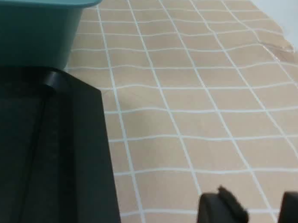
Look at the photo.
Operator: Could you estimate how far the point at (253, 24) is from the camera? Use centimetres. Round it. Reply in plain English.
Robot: Relative to the camera, the point at (253, 24) sits at a depth of 57 centimetres.
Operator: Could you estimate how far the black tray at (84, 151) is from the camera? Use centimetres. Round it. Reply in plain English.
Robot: Relative to the camera, the black tray at (84, 151) sits at a depth of 28 centimetres.
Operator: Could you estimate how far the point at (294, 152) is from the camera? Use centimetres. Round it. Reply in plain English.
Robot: Relative to the camera, the point at (294, 152) sits at a depth of 36 centimetres.
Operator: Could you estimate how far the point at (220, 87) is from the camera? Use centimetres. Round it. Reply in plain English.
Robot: Relative to the camera, the point at (220, 87) sits at a depth of 43 centimetres.
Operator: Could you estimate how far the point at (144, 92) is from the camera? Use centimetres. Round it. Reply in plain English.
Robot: Relative to the camera, the point at (144, 92) sits at a depth of 41 centimetres.
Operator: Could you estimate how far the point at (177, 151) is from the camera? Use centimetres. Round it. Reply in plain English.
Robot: Relative to the camera, the point at (177, 151) sits at a depth of 34 centimetres.
